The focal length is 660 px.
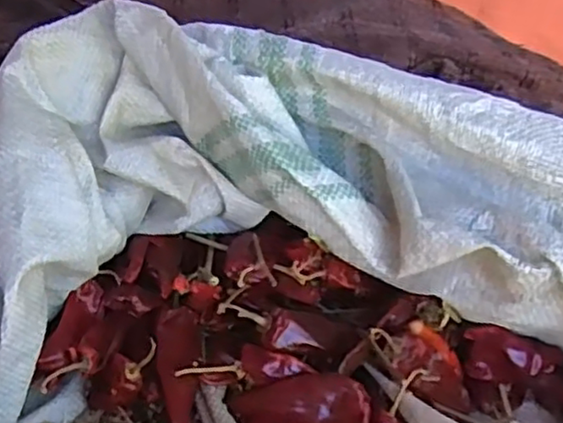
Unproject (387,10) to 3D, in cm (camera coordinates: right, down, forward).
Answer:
(8.9, -17.7, 60.9)

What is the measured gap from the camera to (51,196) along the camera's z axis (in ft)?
1.206

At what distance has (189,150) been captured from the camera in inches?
17.83

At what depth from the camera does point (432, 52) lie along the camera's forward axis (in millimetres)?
574

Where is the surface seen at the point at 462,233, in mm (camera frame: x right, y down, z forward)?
(100, 13, 404)

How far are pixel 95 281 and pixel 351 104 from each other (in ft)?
0.702

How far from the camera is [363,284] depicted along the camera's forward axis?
496 millimetres

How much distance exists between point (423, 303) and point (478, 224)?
0.086 metres

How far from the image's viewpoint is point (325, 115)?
0.469 metres

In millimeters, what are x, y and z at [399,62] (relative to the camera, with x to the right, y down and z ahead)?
(92, -122, 569)

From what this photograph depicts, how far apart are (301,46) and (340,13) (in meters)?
0.162

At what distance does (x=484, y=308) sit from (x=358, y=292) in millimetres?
86

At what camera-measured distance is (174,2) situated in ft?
1.876

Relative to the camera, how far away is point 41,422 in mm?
405

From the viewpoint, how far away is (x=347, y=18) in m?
0.581

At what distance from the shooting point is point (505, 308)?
17.29 inches

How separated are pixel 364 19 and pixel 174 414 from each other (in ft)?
1.197

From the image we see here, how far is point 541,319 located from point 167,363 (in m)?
0.239
